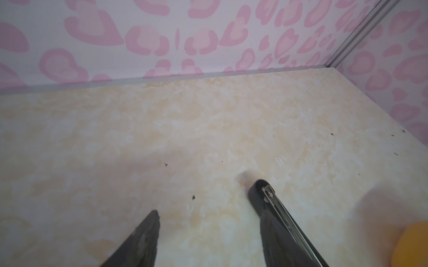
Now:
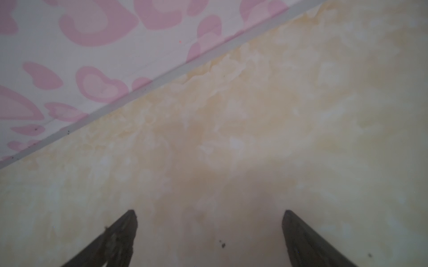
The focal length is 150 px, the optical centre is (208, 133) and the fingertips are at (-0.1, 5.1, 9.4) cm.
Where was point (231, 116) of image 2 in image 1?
[173, 110]
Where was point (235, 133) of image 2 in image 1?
[175, 118]
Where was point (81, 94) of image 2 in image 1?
[38, 67]
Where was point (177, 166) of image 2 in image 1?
[138, 130]
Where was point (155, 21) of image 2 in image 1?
[134, 48]
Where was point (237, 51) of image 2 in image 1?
[178, 82]
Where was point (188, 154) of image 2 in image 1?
[146, 124]
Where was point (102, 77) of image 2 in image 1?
[71, 62]
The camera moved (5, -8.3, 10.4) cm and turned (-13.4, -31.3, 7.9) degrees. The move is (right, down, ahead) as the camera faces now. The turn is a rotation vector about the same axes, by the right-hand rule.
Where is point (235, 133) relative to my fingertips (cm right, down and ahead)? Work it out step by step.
Match in image 1: (175, 118)
Lens distortion: small
With the camera's turn undone = (175, 118) rotated by (13.4, 31.3, -7.9) degrees = (255, 78)
Parallax in y = 78 - 133 = -55 px
Pixels from centre = 78 - 133 = -55 px
Depth = (focal length · move down - pixels from centre · move ahead) / parallax = (150 · (-8.3) - (-55) · 10.4) / (-55) = (-1245 - (-572)) / (-55) = -673 / (-55) = 12.2 cm
Right of the camera = (x - centre x) · depth / focal length = (235 - 208) · 12.2 / 150 = 2.2 cm
Down from the camera = (y - centre y) · depth / focal length = (133 - 133) · 12.2 / 150 = 0.0 cm
From the fingertips = (right, down, depth) - fingertips = (2.2, 0.0, 12.2) - (-0.1, 5.1, 9.4) = (2.3, -5.1, 2.8) cm
Would the fingertips close on that exact spot? no
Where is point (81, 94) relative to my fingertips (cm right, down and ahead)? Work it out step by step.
Match in image 1: (38, 67)
Lens distortion: small
With the camera's turn undone = (38, 67) rotated by (13.4, 31.3, -7.9) degrees = (147, 66)
Parallax in x = 147 - 81 = 66 px
Pixels from centre = 147 - 208 = -61 px
Depth = (focal length · move right - pixels from centre · move ahead) / parallax = (150 · 5 - (-61) · 10.4) / 66 = (750 - (-634.4)) / 66 = 1384.4 / 66 = 21.0 cm
Right of the camera ≈ -17.8 cm
Down from the camera ≈ -5.0 cm
From the fingertips = (right, down, depth) - fingertips = (-17.8, -5.0, 21.0) - (-0.1, 5.1, 9.4) = (-17.7, -10.1, 11.6) cm
Would the fingertips close on that exact spot? no
